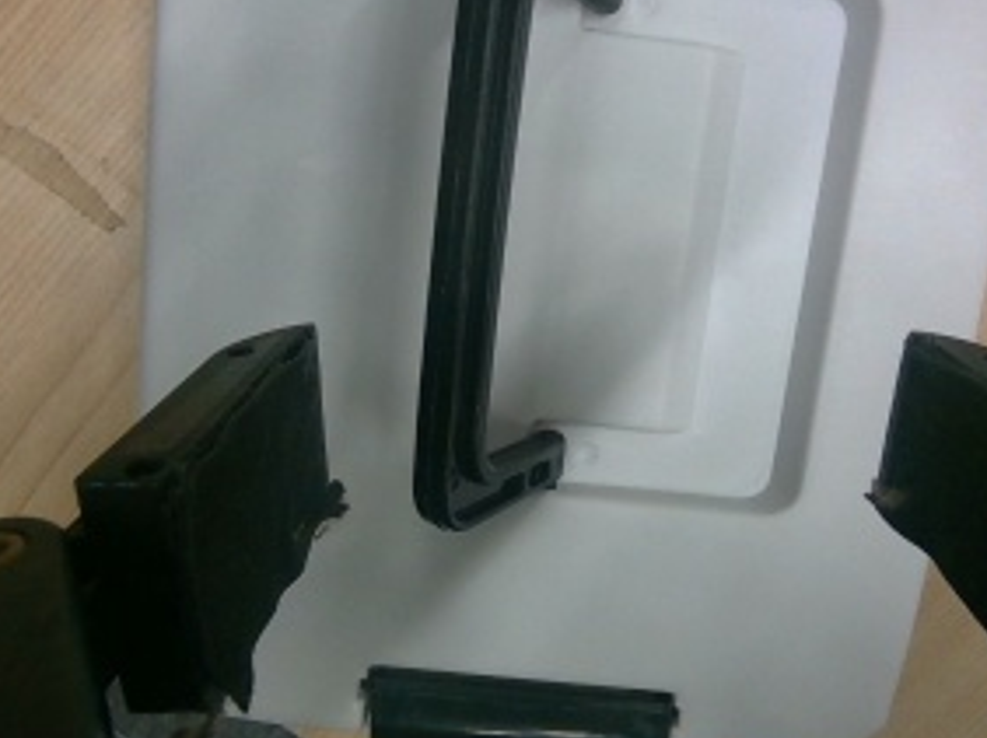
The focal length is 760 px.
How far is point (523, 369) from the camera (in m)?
0.164
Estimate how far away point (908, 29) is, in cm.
15.5
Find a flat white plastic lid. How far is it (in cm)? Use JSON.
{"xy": [323, 141], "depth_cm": 15.6}
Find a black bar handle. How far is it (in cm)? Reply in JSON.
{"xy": [470, 225], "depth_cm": 11.5}
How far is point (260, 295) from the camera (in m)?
0.160
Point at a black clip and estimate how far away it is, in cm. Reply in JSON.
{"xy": [519, 711], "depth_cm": 16.9}
